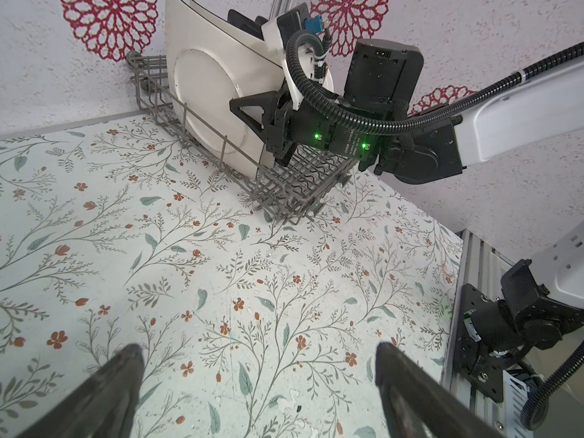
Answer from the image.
further back: point <373, 233> or point <246, 312> - point <373, 233>
point <519, 294> z-depth - 39.6 cm
depth to point <417, 70> - 26.3 cm
